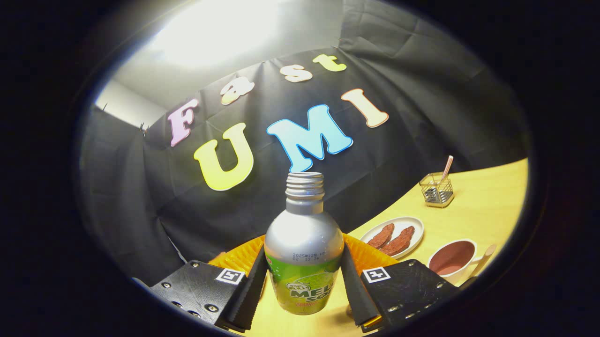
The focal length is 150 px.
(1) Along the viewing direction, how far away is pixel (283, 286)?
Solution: about 95 mm
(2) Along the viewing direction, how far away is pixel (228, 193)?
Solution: about 571 mm
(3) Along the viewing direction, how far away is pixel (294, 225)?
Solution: about 98 mm
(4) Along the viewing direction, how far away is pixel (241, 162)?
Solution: about 594 mm
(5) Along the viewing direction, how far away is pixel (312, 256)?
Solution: about 87 mm
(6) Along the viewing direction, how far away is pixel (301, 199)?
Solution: about 101 mm
